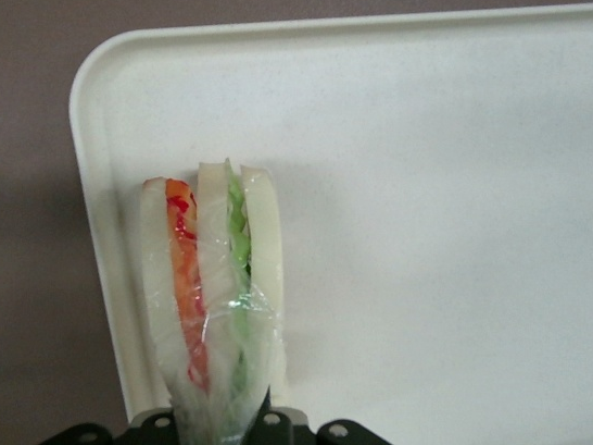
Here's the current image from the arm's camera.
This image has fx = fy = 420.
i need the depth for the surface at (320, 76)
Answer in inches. Estimated at 8 inches.
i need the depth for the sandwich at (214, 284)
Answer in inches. Estimated at 5 inches.
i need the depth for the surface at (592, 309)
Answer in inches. Estimated at 10 inches.
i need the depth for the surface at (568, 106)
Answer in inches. Estimated at 9 inches.
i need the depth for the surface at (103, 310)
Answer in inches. Estimated at 8 inches.
